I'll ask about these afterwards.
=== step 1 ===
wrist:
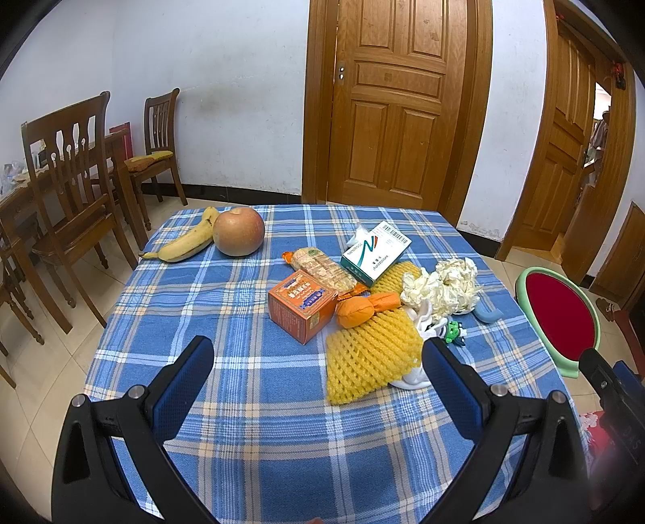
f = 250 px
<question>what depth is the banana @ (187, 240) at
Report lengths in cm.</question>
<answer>30.6 centimetres.</answer>
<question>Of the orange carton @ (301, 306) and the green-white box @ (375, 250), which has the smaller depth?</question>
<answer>The orange carton.</answer>
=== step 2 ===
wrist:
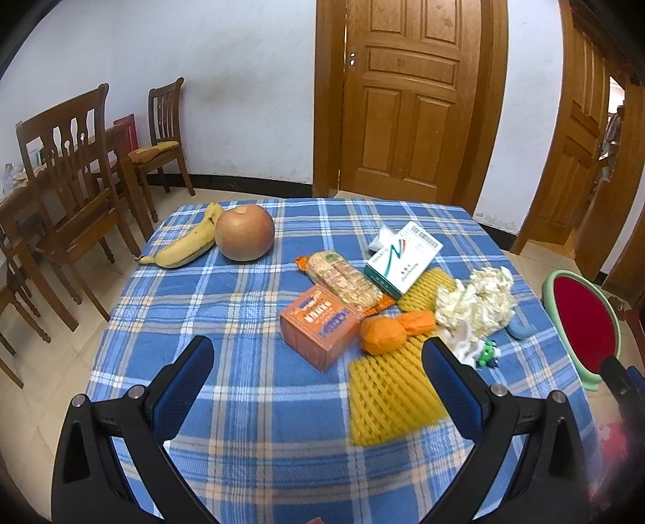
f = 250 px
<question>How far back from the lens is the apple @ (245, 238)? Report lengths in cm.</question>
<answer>25.7 centimetres.</answer>
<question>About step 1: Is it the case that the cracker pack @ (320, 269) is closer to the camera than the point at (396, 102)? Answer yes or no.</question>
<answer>Yes.</answer>
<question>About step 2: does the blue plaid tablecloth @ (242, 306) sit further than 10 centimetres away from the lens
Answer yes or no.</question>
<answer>Yes.</answer>
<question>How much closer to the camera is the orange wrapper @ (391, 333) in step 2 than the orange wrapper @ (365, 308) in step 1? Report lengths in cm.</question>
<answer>4.1 centimetres.</answer>
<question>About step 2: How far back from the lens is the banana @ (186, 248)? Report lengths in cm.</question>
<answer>26.9 centimetres.</answer>
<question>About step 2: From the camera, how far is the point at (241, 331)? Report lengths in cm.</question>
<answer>21.9 centimetres.</answer>
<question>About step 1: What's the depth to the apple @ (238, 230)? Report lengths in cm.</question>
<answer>29.5 centimetres.</answer>
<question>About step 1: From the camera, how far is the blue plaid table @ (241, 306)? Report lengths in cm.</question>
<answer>26.5 centimetres.</answer>
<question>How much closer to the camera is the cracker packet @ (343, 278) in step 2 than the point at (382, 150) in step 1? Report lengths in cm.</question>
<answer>115.3 centimetres.</answer>
